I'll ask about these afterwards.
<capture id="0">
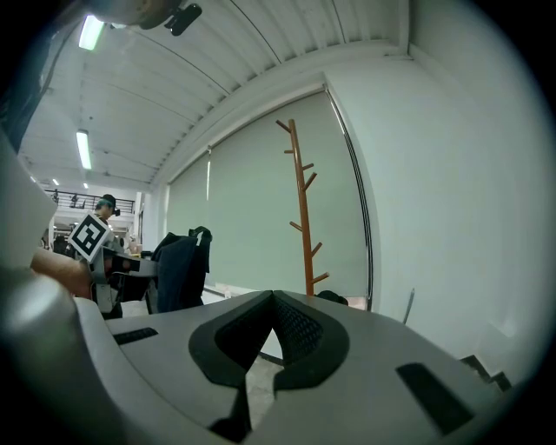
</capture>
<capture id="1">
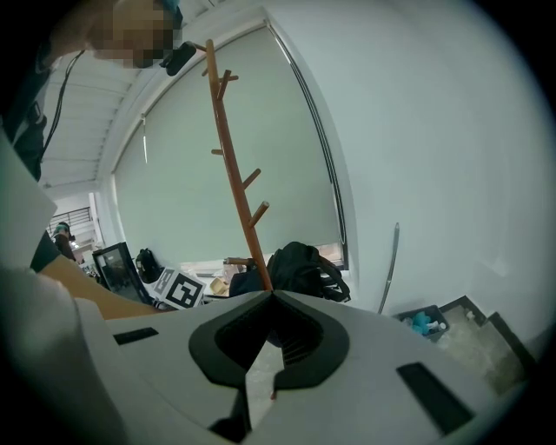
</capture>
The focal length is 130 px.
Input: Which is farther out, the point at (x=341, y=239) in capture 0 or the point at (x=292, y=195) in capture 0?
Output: It's the point at (x=292, y=195) in capture 0.
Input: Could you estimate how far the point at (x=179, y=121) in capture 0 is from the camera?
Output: Close to 1.34 m.
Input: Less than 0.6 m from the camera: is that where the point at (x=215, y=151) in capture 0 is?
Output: no
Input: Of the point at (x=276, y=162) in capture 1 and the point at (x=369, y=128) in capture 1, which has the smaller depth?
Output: That's the point at (x=369, y=128) in capture 1.
